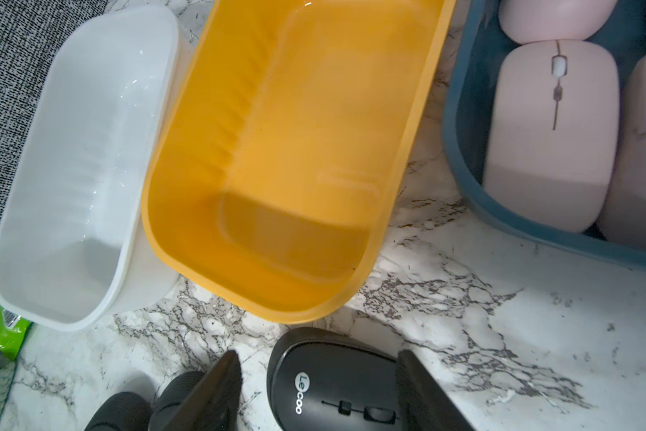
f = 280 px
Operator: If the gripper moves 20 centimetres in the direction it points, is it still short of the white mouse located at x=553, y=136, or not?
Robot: nope
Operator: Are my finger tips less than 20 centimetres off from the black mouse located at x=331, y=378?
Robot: yep
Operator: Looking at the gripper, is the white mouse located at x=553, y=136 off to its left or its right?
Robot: Right.
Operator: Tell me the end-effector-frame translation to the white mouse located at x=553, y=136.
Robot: Right: 12.2 centimetres, up: 5.6 centimetres, forward: 8.7 centimetres.
